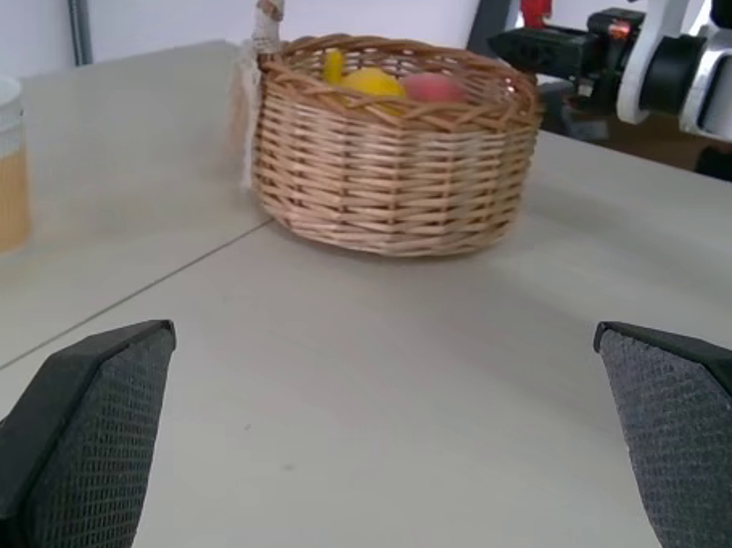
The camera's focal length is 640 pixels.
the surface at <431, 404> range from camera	32.2 cm
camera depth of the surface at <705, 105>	38.4 cm
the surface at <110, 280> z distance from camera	38.3 cm
